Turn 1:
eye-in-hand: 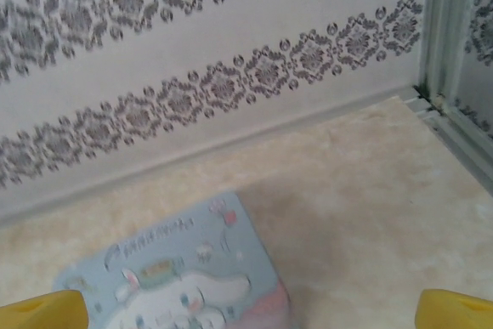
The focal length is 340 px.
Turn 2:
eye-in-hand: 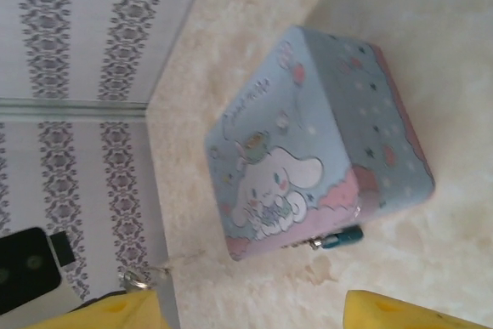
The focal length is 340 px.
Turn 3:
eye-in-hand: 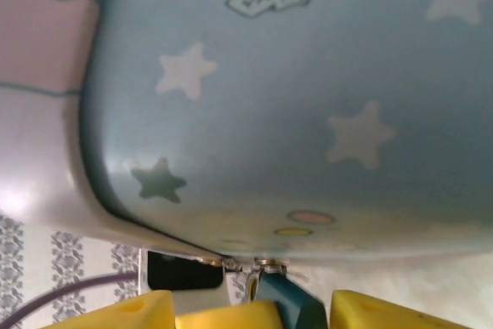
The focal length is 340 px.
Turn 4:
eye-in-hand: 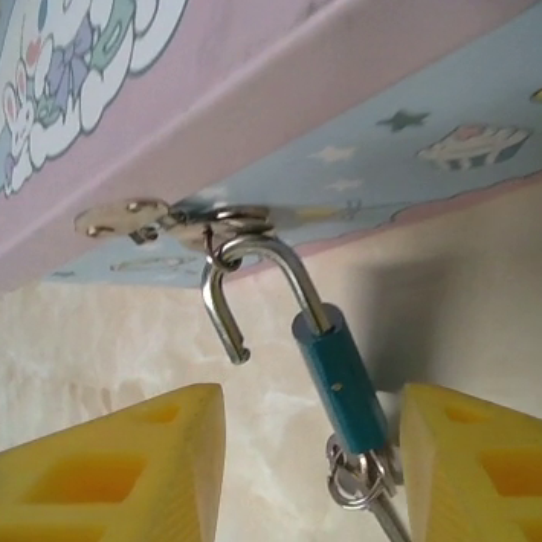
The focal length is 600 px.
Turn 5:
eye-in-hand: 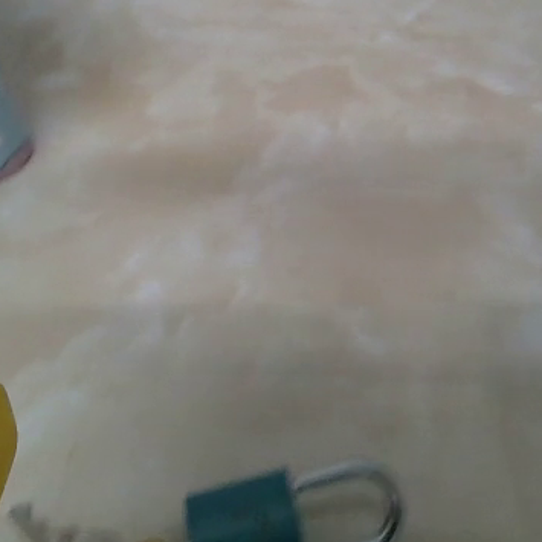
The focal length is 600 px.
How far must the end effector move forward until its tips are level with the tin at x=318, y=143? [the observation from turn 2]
The tin at x=318, y=143: 12.0 centimetres.
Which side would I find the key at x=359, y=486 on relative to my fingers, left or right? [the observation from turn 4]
Right, I think.
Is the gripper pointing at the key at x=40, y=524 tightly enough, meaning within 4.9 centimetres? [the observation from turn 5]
Nope.
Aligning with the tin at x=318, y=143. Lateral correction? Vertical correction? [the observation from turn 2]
4.0 centimetres to the right and 0.6 centimetres up.
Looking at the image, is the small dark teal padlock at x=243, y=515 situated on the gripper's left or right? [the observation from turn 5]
Left, no doubt.
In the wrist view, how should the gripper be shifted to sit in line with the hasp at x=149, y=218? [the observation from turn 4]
Jog 2.8 centimetres to the left and 2.3 centimetres up.
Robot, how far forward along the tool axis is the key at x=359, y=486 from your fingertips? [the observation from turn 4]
Around 2.0 centimetres to go.
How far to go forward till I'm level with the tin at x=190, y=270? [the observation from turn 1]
12.8 centimetres more.
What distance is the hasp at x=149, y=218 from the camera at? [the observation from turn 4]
It's about 10.3 centimetres away.
